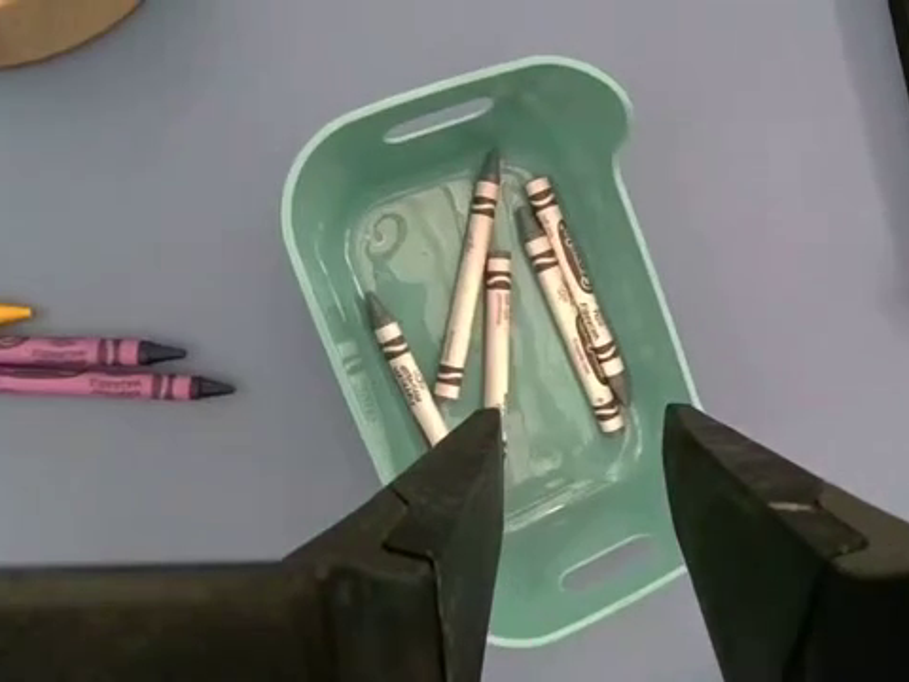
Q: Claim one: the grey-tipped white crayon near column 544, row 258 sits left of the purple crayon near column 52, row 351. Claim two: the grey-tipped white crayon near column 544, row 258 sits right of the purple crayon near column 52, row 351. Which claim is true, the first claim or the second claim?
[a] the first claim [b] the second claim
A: b
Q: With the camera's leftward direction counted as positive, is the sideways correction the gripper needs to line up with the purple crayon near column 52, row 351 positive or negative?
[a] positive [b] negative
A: a
